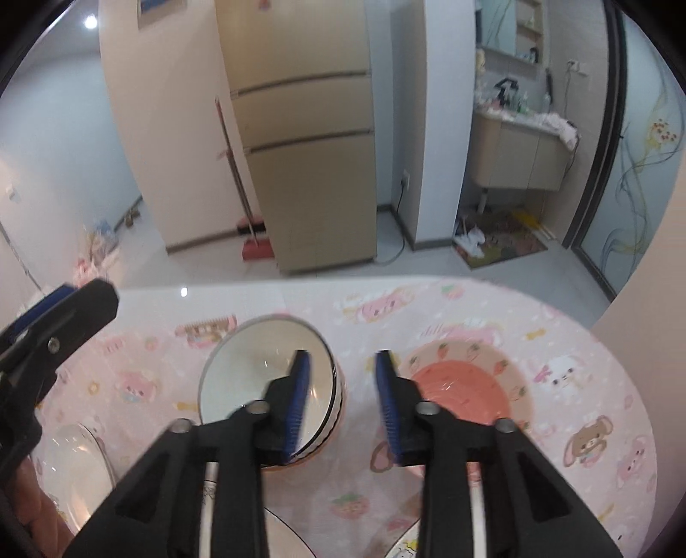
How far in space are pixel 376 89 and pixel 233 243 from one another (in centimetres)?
131.1

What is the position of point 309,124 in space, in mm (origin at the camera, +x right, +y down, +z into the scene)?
(-124, -610, 838)

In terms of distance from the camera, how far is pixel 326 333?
0.29 metres

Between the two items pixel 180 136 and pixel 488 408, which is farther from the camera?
pixel 180 136

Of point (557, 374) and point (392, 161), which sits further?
point (392, 161)

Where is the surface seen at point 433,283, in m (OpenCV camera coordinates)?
(0.116, -0.008, 0.324)

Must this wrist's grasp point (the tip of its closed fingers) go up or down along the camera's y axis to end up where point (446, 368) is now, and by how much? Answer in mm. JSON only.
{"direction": "down", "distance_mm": 35}

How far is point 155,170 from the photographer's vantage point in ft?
3.94

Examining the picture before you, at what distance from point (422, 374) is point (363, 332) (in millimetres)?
88

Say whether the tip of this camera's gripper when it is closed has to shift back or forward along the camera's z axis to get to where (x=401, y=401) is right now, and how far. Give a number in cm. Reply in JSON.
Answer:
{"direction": "back", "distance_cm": 4.5}

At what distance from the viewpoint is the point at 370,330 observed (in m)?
0.28

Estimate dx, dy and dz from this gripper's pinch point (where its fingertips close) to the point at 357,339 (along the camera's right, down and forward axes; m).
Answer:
(0.015, 0.017, 0.149)

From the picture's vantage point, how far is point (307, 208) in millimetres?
1105

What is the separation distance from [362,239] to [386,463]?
1.16 metres

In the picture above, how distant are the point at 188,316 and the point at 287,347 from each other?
21.6 centimetres

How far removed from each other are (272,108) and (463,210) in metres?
1.50

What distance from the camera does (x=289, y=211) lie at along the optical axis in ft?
3.63

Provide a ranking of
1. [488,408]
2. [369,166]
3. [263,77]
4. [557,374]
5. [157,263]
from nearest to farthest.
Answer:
[488,408] < [557,374] < [263,77] < [369,166] < [157,263]

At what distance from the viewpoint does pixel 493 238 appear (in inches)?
59.48

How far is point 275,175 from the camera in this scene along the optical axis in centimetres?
96.6

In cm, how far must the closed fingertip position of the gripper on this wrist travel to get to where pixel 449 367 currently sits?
13.2

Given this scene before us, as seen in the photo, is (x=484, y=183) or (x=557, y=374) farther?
(x=484, y=183)

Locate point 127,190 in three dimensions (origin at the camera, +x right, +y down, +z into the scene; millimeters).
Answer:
(-2657, -1219, 2268)

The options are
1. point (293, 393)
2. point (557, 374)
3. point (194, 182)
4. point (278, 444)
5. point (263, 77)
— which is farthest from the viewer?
point (194, 182)

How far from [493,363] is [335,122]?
3.152 feet

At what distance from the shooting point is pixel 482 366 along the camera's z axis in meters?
0.20

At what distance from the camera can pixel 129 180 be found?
2.26 meters
